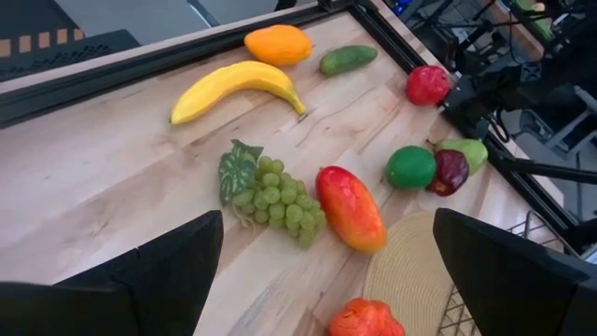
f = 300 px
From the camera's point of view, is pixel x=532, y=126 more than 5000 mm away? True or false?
false
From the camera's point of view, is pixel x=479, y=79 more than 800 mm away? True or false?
false
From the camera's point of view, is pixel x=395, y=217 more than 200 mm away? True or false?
true
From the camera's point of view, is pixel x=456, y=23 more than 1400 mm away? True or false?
true
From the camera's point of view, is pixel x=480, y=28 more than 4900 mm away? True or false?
false
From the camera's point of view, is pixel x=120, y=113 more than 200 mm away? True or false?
true
